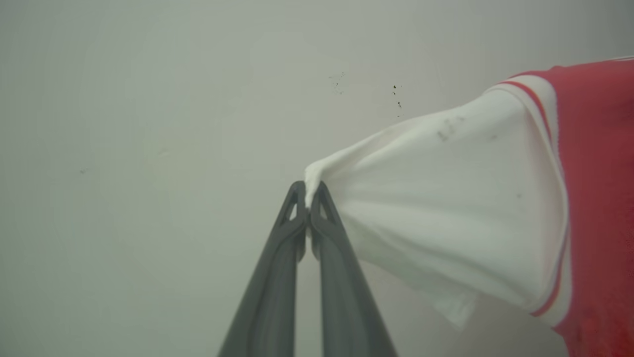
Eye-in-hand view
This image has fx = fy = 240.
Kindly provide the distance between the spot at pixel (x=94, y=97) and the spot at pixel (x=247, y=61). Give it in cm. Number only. 25.5
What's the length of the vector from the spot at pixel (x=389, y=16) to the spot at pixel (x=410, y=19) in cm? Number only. 4.2
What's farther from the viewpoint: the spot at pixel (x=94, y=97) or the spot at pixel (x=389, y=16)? spot at pixel (x=389, y=16)
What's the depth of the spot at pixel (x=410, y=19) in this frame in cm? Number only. 45.6
